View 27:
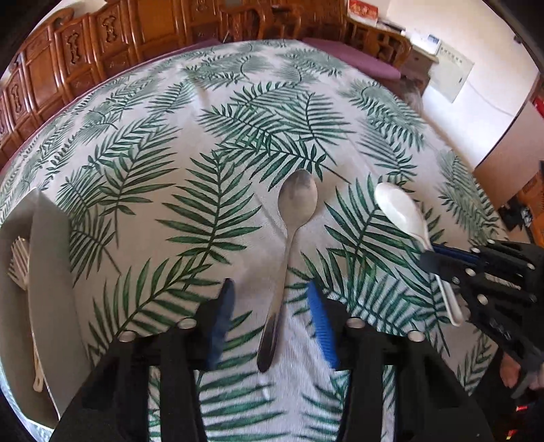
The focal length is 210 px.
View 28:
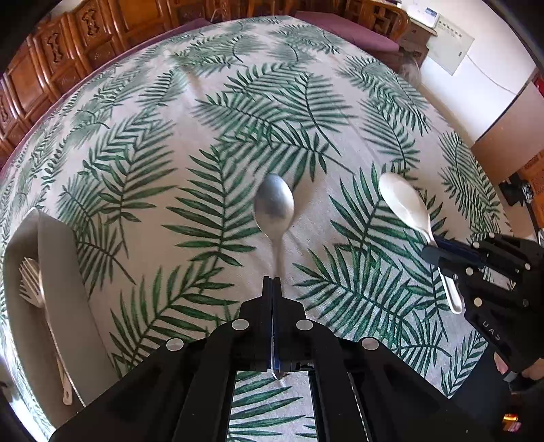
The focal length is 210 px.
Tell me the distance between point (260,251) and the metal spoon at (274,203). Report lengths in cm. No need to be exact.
roughly 4 cm
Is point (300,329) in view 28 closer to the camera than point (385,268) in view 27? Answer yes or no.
yes
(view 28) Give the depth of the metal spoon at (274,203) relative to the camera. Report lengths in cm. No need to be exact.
roughly 16 cm
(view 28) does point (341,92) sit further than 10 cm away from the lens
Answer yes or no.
yes
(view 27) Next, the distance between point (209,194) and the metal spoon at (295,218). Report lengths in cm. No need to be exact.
roughly 7 cm
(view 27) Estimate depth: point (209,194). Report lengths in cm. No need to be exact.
roughly 16 cm
